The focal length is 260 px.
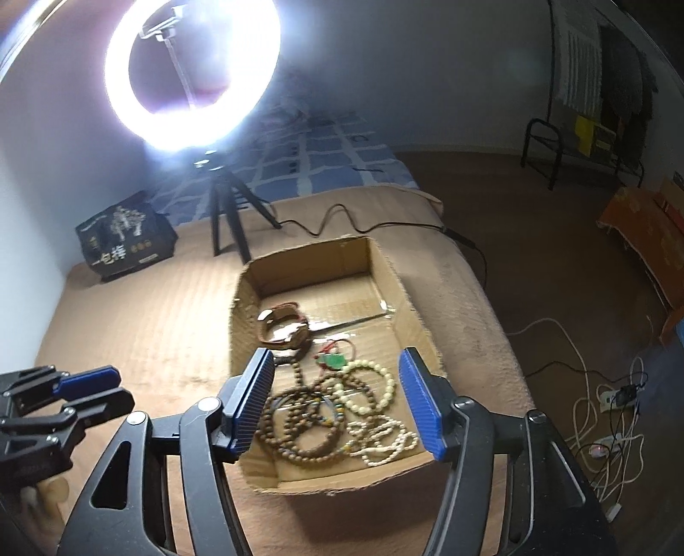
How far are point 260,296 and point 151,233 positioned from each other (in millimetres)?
298

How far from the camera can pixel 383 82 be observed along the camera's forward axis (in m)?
1.16

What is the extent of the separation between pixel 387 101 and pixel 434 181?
0.59 m

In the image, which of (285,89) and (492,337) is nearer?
(492,337)

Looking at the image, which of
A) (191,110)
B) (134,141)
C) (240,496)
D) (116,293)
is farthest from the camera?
(134,141)

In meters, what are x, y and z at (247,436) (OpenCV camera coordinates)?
(-0.029, 0.050, 0.072)

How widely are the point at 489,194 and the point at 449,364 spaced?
1.18 m

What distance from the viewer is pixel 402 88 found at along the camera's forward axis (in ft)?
3.90

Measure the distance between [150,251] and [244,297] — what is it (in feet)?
1.03

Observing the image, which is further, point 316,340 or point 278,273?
point 278,273

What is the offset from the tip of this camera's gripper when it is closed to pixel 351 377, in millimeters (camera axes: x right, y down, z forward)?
(14, 57, 124)

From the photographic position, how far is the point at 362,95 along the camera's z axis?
4.029 feet

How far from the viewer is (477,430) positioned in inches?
2.37

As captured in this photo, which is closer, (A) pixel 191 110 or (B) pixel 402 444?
(B) pixel 402 444

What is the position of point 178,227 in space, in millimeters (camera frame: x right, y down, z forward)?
(-374, -135, 534)

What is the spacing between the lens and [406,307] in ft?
0.84

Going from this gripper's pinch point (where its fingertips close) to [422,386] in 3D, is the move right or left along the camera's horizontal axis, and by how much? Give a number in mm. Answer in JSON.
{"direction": "right", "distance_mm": 31}

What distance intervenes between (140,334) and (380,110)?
5.184 feet

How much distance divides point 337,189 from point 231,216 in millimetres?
267

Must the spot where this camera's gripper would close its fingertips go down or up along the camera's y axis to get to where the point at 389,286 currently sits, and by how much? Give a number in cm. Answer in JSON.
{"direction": "up", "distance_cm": 3.4}

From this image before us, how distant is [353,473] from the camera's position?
0.19 meters

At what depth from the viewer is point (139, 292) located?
1.325ft

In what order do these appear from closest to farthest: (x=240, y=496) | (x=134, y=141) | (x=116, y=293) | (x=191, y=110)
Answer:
(x=240, y=496) < (x=191, y=110) < (x=116, y=293) < (x=134, y=141)

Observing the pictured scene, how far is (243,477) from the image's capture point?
0.490ft

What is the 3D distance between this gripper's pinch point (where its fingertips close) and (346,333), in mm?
172

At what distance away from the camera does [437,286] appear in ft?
1.12

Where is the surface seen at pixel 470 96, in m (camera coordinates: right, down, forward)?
(0.841, -1.180, 1.173)
